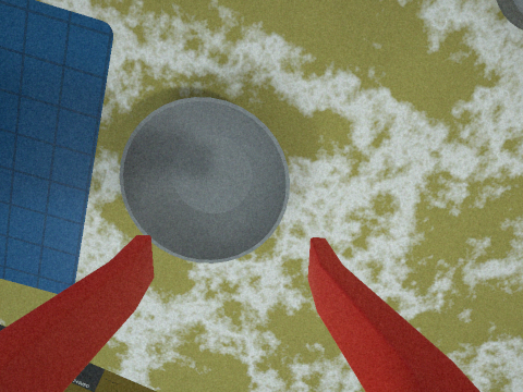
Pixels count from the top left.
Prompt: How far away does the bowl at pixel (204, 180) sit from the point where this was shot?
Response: 0.310 metres

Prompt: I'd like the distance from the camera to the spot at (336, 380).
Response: 0.372 metres

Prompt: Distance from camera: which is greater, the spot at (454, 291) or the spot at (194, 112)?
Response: The spot at (454, 291)

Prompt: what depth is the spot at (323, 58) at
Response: 0.283 metres

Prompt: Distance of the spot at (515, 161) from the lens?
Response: 0.302 metres

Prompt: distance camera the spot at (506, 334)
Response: 0.351 metres

